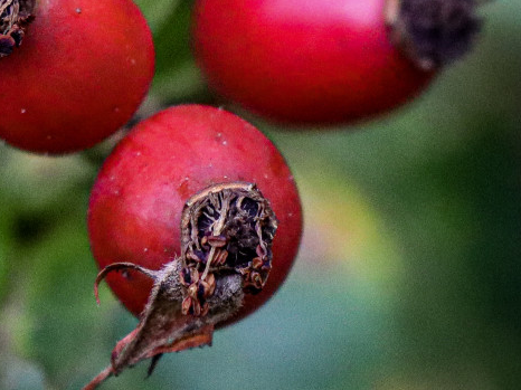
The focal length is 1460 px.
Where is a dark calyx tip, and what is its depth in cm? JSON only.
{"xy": [434, 16], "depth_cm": 8.7}
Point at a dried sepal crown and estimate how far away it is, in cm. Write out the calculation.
Position in the image: (200, 276)
Endpoints: (93, 388), (263, 196)
Size in pixels = sqrt((263 - 93)^2 + (388 - 196)^2) = 256 px
Actual size ≈ 1.2 cm
Distance from the camera = focal length * actual size / size in pixels = 1460 * 1.2 / 256 = 6.8 cm
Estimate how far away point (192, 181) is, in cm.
7.1
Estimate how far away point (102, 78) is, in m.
0.072
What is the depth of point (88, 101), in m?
0.072
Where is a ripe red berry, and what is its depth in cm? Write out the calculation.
Position in the image: (327, 15)
Endpoints: (192, 21), (474, 6)
Size in pixels = sqrt((474 - 192)^2 + (21 - 6)^2) = 282 px
Actual size ≈ 1.7 cm
Distance from the camera = focal length * actual size / size in pixels = 1460 * 1.7 / 282 = 8.8 cm
